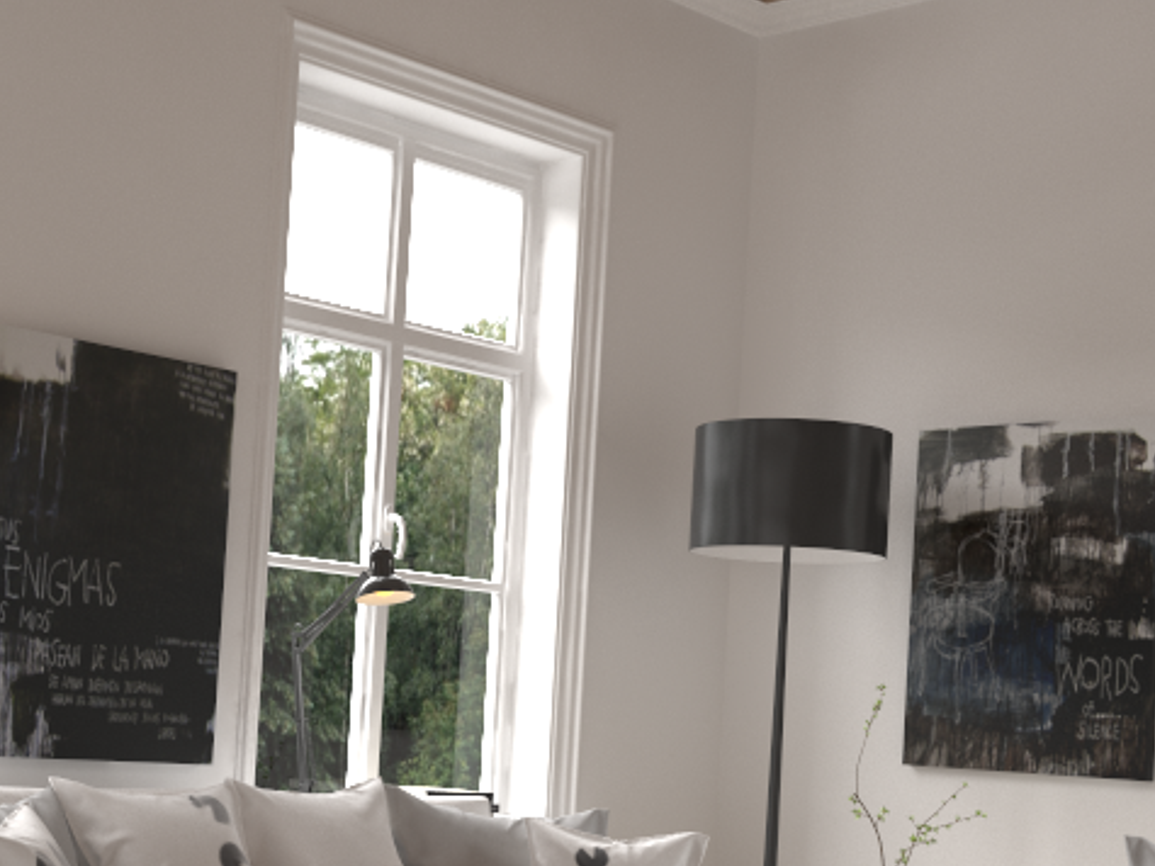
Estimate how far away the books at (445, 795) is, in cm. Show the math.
Endpoints: (394, 786), (495, 799)
Actual size ~ 26.2 cm
Apparent size = sqrt((495 - 394)**2 + (799 - 786)**2) = 102 px
Focal length ~ 2160 px
Distance = focal length * actual size / apparent size = 2160 * 26.2 / 102 = 554.8 cm
